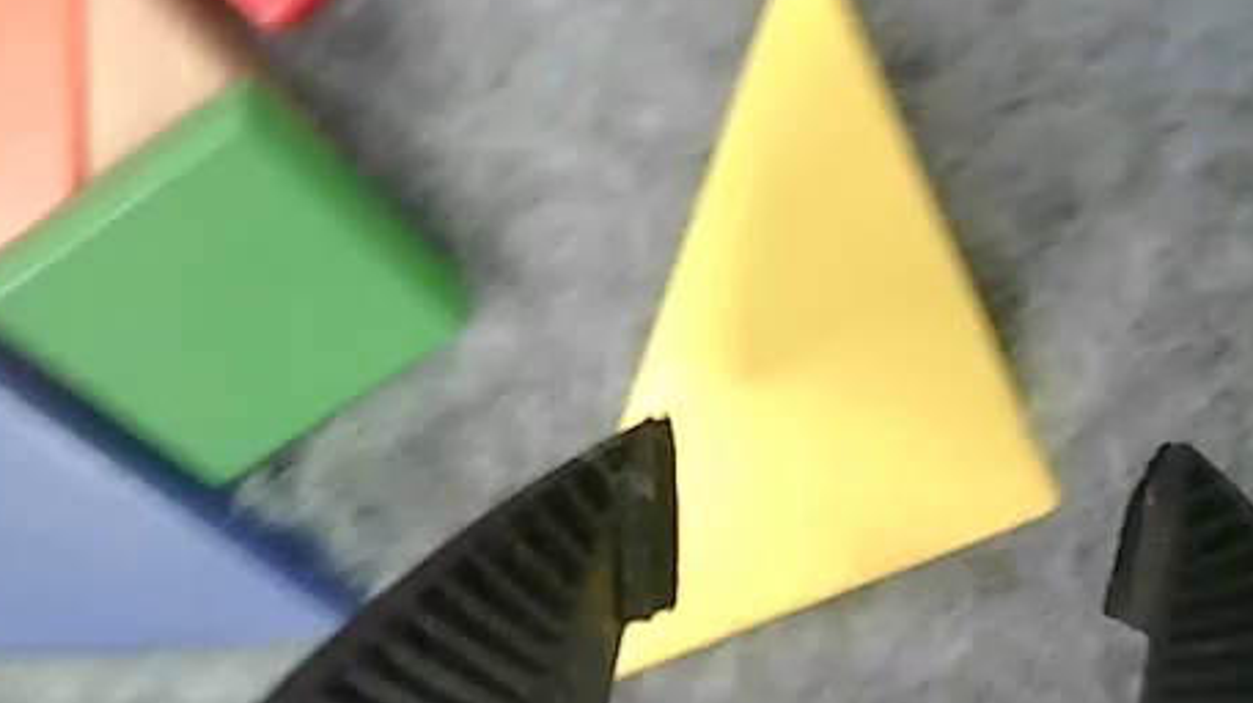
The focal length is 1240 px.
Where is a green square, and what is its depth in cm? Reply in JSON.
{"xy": [232, 284], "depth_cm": 13.3}
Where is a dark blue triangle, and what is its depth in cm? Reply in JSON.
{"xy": [83, 545], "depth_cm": 14.5}
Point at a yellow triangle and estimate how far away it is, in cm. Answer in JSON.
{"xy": [822, 361], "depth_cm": 14.5}
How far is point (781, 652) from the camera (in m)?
0.159
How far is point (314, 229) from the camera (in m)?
0.131
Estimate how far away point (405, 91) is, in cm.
13.8
